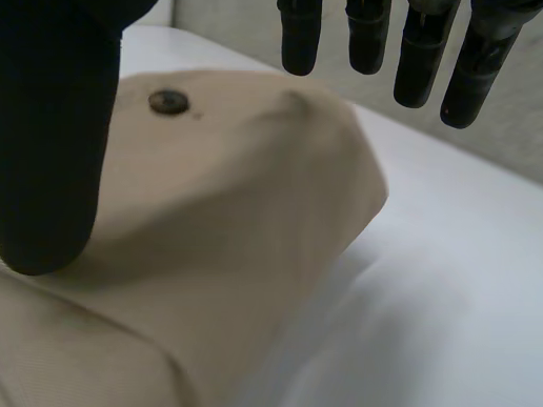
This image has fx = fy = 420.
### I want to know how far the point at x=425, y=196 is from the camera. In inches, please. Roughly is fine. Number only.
16

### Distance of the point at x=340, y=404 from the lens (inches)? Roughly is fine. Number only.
8

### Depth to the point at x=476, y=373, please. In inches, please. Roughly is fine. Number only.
9

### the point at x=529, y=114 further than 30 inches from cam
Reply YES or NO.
NO

